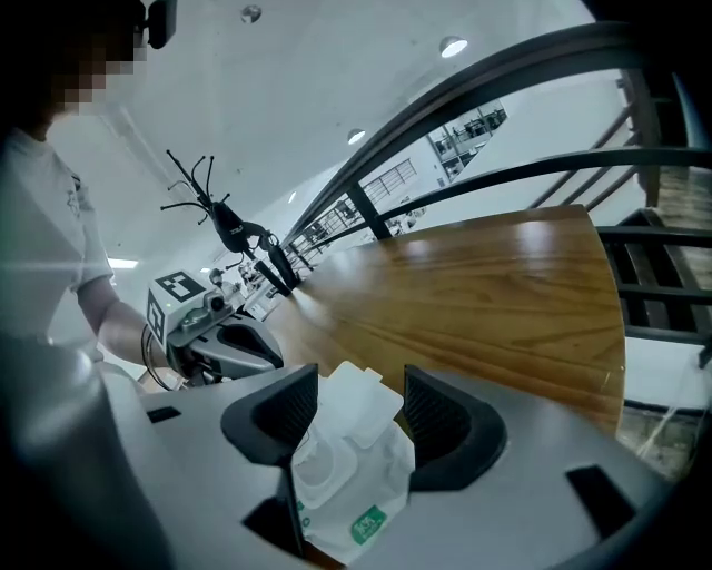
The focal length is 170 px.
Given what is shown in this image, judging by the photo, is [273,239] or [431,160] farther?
[431,160]

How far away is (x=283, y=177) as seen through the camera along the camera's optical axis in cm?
399.5

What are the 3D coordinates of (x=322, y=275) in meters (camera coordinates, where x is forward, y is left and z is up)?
(0.732, 0.153, 0.047)

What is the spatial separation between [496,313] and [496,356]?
2.08 inches

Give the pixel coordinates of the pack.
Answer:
(349, 490)

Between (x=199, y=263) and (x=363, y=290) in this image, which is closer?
(x=363, y=290)

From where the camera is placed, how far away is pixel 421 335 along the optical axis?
204mm

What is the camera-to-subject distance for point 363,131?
3.399 metres

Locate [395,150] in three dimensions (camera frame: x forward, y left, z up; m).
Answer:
(0.390, -0.108, 0.376)

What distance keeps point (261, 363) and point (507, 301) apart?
0.280 m

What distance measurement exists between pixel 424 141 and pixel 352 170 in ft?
25.528

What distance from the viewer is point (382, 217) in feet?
2.126

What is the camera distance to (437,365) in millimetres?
161

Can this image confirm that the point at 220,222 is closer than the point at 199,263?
Yes

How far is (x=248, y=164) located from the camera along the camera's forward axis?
119.50 inches

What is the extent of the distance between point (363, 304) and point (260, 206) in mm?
5154

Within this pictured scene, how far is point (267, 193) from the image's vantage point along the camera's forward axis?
3.978m

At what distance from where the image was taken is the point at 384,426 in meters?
0.136
